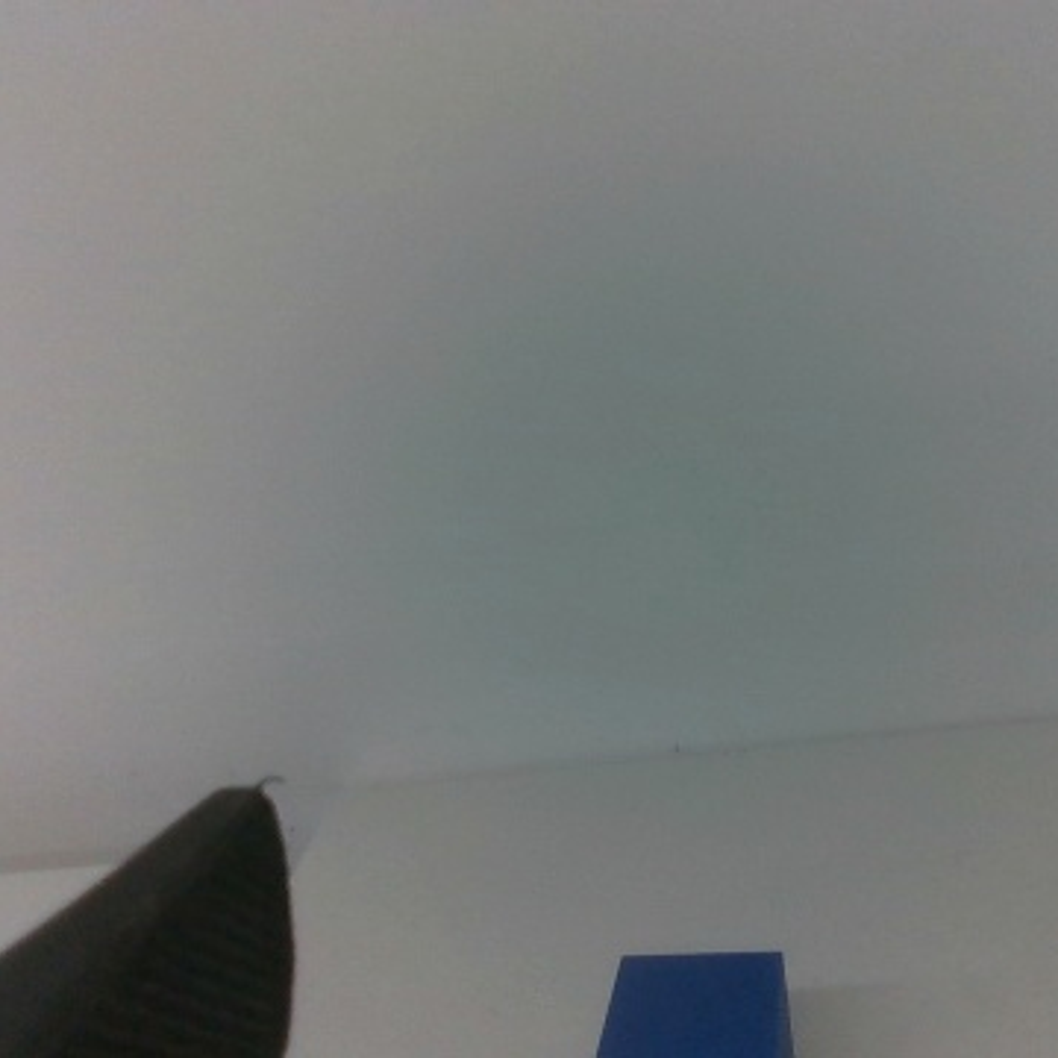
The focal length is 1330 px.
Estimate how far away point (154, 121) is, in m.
0.572
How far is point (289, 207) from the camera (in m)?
0.582
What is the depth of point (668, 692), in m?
0.651
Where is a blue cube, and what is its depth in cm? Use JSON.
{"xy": [697, 1009], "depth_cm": 38.3}
